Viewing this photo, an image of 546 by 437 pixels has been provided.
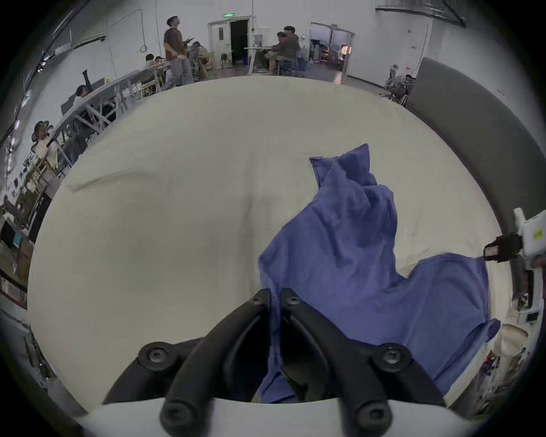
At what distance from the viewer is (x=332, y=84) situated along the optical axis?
2.390 feet

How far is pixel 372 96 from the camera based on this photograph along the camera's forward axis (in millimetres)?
707

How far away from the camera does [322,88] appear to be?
60.4 cm

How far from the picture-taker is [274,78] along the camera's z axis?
69.0 centimetres

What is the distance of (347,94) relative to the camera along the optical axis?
0.612 m

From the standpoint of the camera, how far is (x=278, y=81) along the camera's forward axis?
25.42 inches

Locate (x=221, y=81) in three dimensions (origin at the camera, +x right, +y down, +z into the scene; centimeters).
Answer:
(-28.7, -76.2, 65.8)

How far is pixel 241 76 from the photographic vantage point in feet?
2.375

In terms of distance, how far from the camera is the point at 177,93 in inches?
23.36

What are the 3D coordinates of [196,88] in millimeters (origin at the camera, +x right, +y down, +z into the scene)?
(-403, -688, 610)

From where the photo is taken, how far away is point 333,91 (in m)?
0.605
